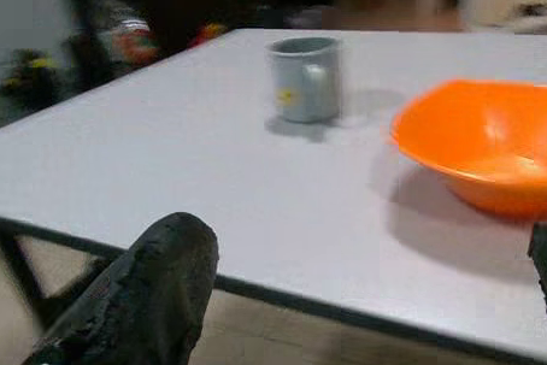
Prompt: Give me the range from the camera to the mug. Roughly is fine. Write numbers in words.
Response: Five hundred fifty millimetres.

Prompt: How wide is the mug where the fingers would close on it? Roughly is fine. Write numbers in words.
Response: Seventy-nine millimetres.

